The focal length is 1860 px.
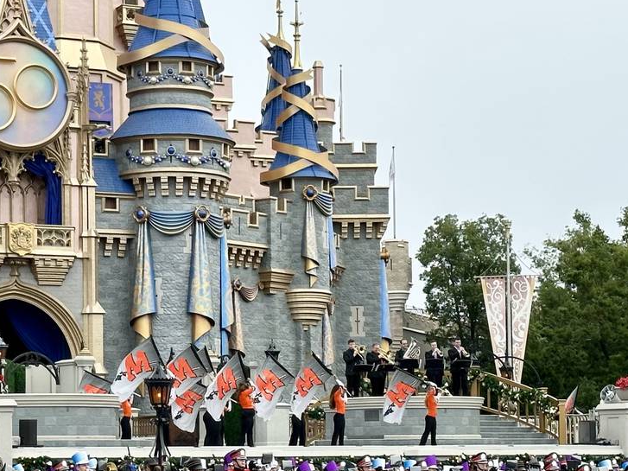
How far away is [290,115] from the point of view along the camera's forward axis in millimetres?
63270

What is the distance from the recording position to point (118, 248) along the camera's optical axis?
55.3 m

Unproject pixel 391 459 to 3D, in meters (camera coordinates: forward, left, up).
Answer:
(29.48, -1.23, -3.54)

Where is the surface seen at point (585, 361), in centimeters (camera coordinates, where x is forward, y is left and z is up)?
(7168, -1040, -484)

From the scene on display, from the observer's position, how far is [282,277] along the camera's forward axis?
59.7m

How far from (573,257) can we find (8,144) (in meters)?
31.4

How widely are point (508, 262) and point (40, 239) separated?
1879 cm

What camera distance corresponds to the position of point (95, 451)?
38.3 meters

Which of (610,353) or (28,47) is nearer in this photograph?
(28,47)

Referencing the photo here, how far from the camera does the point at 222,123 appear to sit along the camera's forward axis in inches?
2717

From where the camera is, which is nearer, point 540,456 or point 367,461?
point 367,461

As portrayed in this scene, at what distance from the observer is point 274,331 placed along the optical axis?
59.5m

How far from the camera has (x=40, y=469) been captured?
28481 mm

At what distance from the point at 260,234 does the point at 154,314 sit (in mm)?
6403

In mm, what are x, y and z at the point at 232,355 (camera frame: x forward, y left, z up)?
(49670, 2168, -3206)

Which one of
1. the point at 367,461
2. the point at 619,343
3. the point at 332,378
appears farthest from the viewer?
the point at 619,343

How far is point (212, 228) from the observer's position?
55.7m

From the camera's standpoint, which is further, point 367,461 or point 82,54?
point 82,54

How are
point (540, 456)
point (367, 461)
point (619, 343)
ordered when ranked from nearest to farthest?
point (367, 461), point (540, 456), point (619, 343)

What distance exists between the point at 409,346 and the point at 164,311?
7.23 metres

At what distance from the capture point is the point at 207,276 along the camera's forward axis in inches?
2160

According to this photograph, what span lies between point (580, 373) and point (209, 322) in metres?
22.1

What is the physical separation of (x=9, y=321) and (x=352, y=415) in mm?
12116
